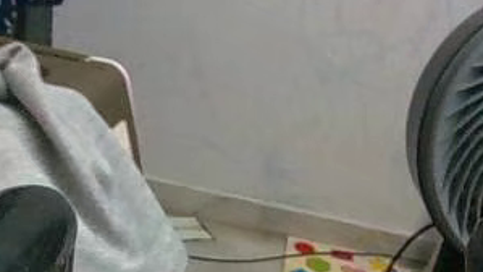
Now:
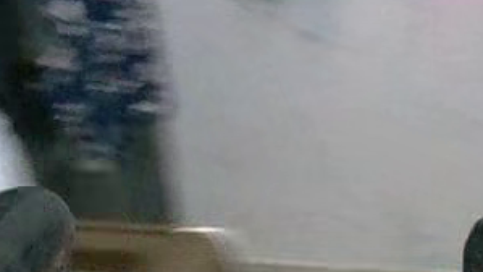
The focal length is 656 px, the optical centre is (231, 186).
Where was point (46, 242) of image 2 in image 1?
on the gripper
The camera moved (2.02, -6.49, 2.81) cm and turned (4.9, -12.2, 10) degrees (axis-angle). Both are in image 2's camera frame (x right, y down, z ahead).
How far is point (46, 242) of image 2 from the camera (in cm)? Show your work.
Same point in image 1: it moves with the camera, so can't triangulate
Depth ≈ 8.8 cm
